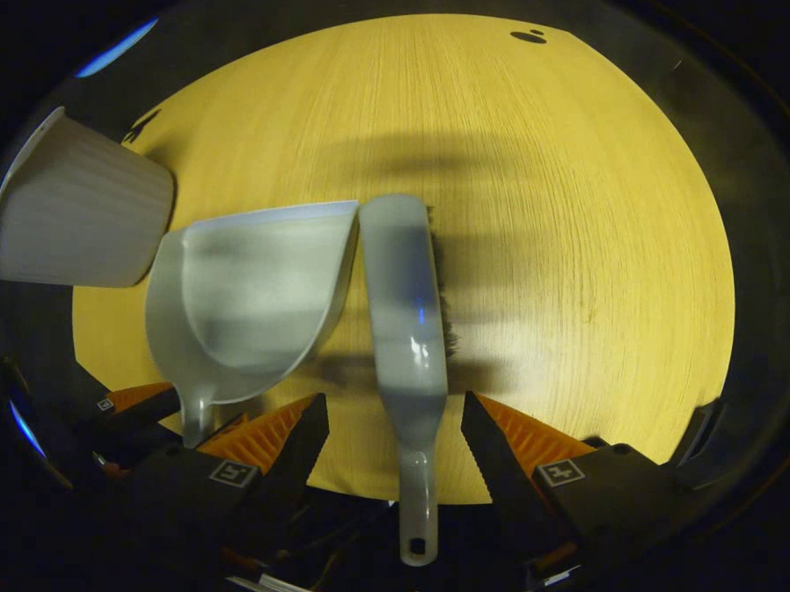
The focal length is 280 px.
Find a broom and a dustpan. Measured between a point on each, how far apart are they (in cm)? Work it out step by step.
Broom: pixel (401, 306), depth ≈ 15.0 cm
Dustpan: pixel (247, 298), depth ≈ 21.3 cm
Offset across the image ≈ 12.4 cm
Depth offset = 21.3 − 15.0 = 6.3 cm
Distance = √(offset across the image² + depth offset²) = √(12.4² + 6.3²) = 13.9 cm
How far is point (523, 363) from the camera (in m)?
0.171
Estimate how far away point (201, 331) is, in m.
0.218
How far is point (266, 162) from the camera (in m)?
0.229
